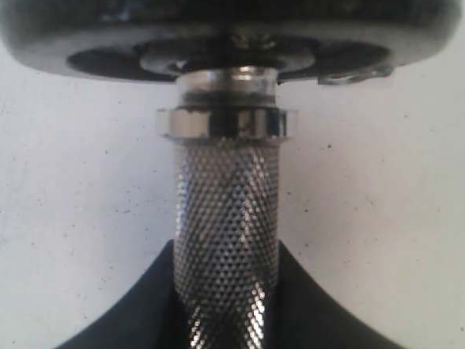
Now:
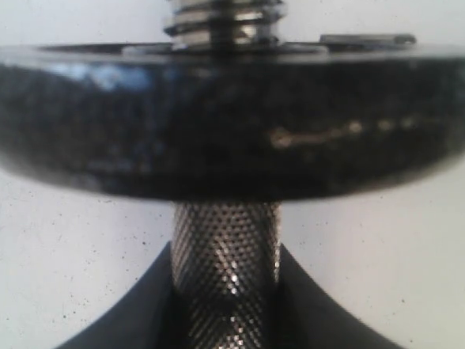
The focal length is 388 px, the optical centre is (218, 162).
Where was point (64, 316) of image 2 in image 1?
hidden
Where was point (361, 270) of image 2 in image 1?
[413, 293]
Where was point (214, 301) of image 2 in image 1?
moved
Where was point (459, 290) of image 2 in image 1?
out of view
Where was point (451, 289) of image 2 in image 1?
out of view
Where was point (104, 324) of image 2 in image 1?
on the gripper
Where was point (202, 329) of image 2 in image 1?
moved
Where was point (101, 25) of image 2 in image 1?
hidden
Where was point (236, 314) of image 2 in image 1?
moved
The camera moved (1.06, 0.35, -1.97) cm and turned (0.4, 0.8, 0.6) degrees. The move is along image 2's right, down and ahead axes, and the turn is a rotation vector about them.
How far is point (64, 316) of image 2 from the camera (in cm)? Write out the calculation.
Match in image 1: hidden, so can't triangulate
Depth ≈ 16.6 cm
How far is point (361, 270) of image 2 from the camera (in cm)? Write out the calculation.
Match in image 1: (413, 293)
Lens distortion: small
Corrected for the turn = (413, 293) rotated by (-0.4, -0.8, -0.6) degrees = (408, 293)
Shift in x = 408 - 361 = 47 px
Pixels from centre = 408 - 218 = 190 px
Depth = (focal length * move right - pixels from centre * move ahead) / shift = (388 * 1.06 - 190 * (-1.97)) / 47 = (411.28 - (-374.3)) / 47 = 785.58 / 47 = 16.7 cm
